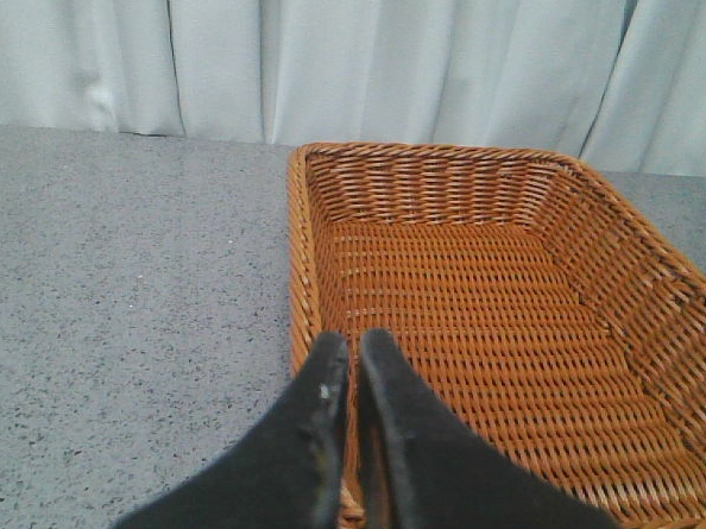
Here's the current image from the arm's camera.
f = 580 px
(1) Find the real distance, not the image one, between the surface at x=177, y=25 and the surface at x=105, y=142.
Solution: I get 13.5 centimeters.
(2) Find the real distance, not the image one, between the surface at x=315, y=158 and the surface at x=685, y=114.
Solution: I get 43.7 centimeters.
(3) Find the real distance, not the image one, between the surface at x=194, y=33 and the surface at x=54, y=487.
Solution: I get 39.8 centimeters.
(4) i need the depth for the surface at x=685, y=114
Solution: That's 63.1 centimeters.
